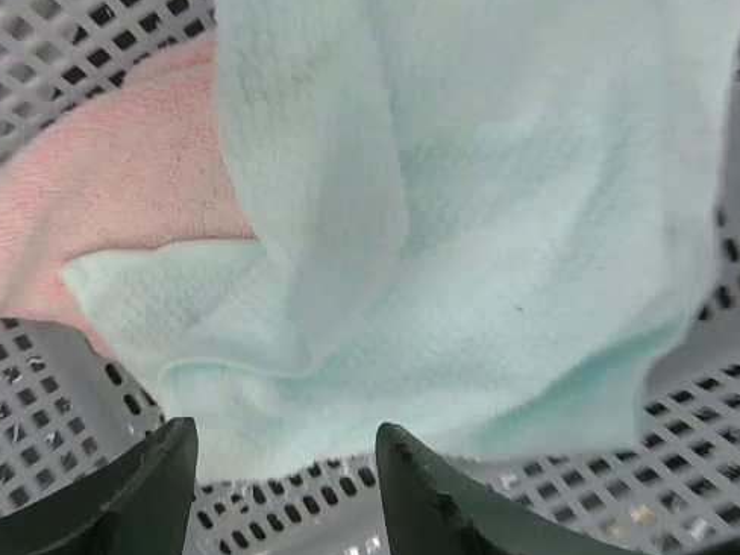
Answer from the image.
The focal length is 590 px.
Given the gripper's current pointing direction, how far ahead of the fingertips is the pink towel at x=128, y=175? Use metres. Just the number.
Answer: 0.099
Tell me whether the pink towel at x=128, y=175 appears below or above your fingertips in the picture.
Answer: above
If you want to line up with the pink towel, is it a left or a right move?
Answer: left
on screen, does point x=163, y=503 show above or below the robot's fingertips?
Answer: below
